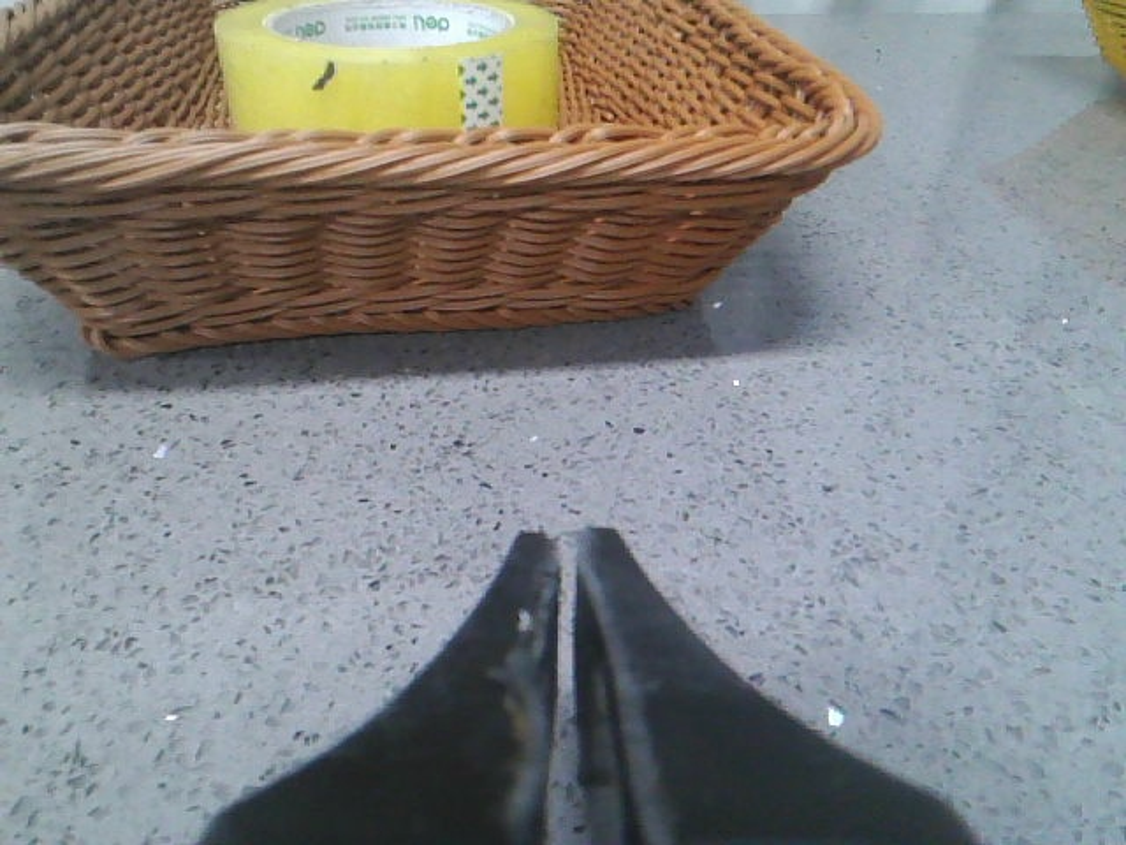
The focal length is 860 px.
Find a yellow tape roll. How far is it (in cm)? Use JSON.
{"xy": [358, 66], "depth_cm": 23.9}
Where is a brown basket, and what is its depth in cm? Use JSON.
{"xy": [185, 233], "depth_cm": 19.3}
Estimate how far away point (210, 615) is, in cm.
16.4
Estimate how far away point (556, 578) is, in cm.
9.6
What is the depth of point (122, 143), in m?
0.177
